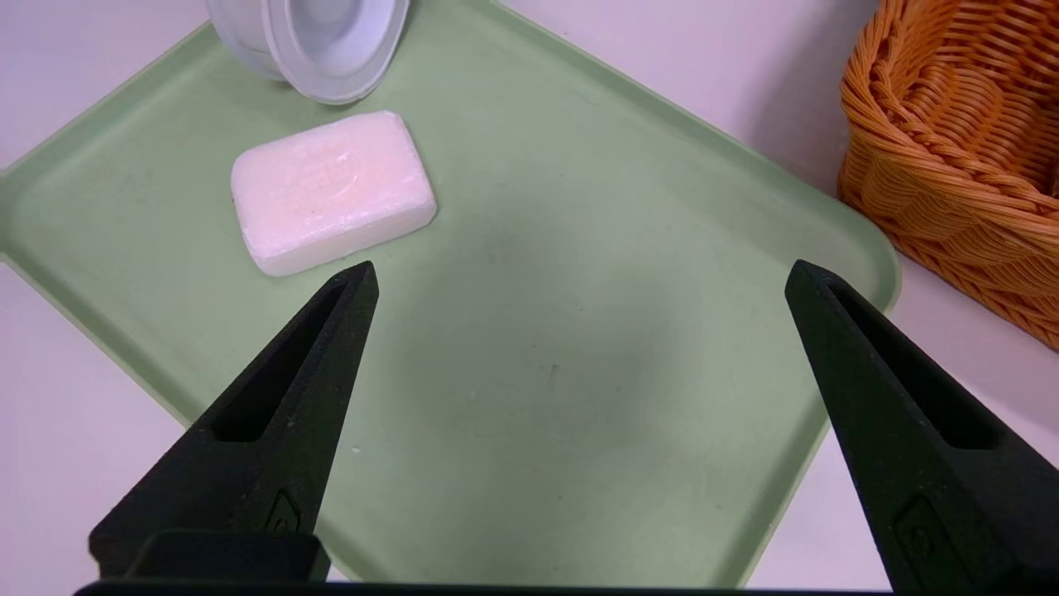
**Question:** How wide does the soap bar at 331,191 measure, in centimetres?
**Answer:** 8.5 cm

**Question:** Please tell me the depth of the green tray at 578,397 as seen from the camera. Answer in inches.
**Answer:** 9.4 in

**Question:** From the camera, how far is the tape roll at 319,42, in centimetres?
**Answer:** 26.4 cm

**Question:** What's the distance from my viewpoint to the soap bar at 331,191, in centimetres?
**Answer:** 24.2 cm

